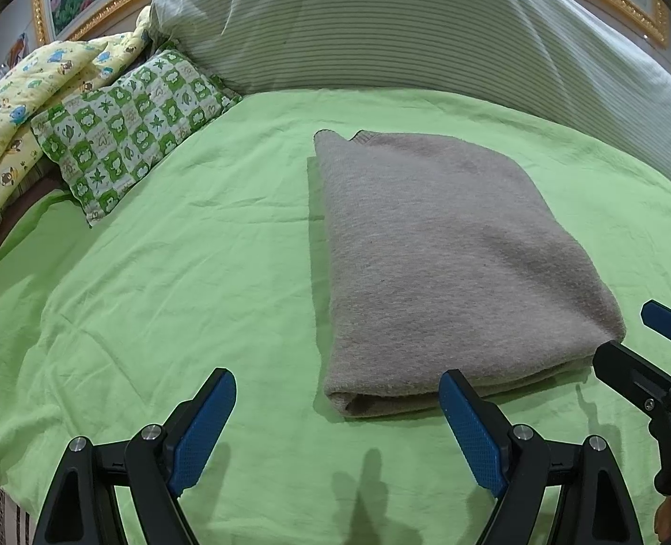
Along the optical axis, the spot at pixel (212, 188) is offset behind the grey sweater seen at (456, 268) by 7 inches.
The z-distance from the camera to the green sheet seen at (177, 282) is 10 inches.
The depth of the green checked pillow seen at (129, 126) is 14 inches.
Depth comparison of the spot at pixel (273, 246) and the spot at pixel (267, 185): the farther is the spot at pixel (267, 185).
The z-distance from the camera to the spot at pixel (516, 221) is 8 inches.
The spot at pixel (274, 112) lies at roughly 17 inches from the camera.
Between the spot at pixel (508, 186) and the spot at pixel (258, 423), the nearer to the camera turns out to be the spot at pixel (258, 423).
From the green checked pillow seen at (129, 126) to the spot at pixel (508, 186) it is 21 inches.
